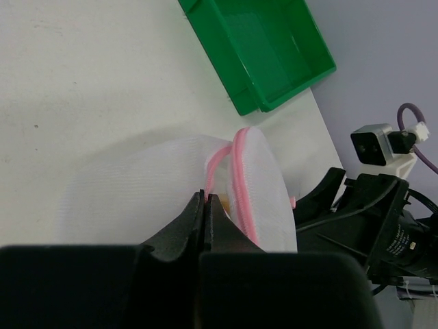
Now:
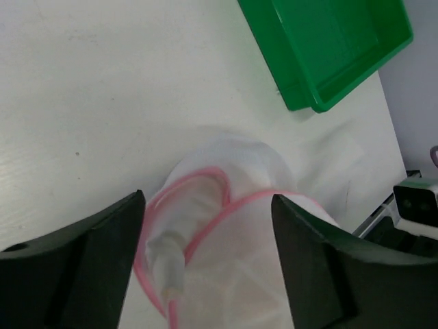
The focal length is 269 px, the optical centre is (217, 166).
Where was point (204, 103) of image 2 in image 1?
[163, 99]
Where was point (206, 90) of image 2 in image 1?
[164, 88]
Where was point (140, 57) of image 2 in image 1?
[103, 52]
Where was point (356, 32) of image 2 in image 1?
[291, 62]
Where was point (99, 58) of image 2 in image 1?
[63, 47]
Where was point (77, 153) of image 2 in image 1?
[36, 126]
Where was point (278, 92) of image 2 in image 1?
[229, 99]
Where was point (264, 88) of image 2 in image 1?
[216, 93]
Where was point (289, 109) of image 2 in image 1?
[239, 114]
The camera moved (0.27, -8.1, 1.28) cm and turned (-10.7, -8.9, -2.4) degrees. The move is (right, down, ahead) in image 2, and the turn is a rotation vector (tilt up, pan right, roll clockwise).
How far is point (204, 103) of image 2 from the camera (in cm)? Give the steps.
In image 1: (163, 99)
Lens distortion: small
With the camera's turn undone = (163, 99) rotated by (10.7, 8.9, 2.4) degrees = (207, 43)
Disparity in y = 43 - 103 = -60 px
Pixels from centre = 43 - 166 = -123 px
Depth = (focal length * move down - pixels from centre * move ahead) / disparity = (269 * (-8.1) - (-123) * 1.28) / (-60) = (-2178.9 - (-157.44)) / (-60) = -2021.46 / (-60) = 33.7 cm
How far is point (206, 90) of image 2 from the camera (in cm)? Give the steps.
In image 1: (164, 88)
Lens distortion: small
With the camera's turn undone = (164, 88) rotated by (10.7, 8.9, 2.4) degrees = (209, 30)
Disparity in y = 30 - 90 = -60 px
Pixels from centre = 30 - 166 = -136 px
Depth = (focal length * move down - pixels from centre * move ahead) / disparity = (269 * (-8.1) - (-136) * 1.28) / (-60) = (-2178.9 - (-174.08)) / (-60) = -2004.82 / (-60) = 33.4 cm
